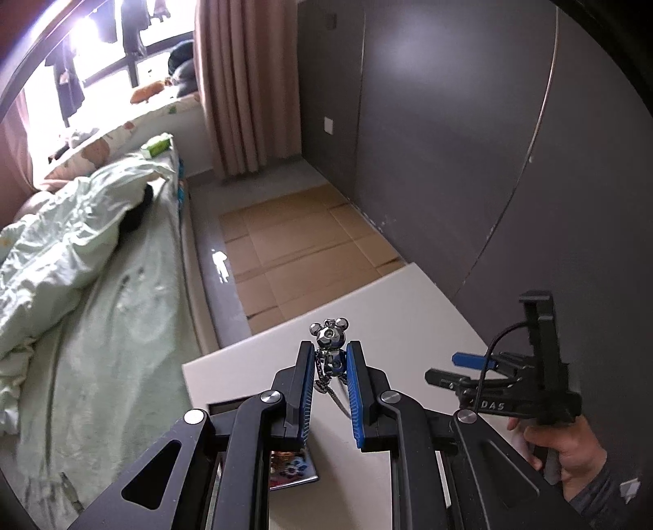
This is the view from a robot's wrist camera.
How far into the scene is the spot at (x=244, y=246), counting from the camera?
about 110.1cm

Find a silver bear pendant. Give the pixel, then the depth in centimeters.
(x=331, y=347), 12.8cm

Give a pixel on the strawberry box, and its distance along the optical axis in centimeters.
No strawberry box in view, so I can't say.

Who's closer to the camera, the spot at (x=285, y=255) or the spot at (x=457, y=159)?
the spot at (x=457, y=159)

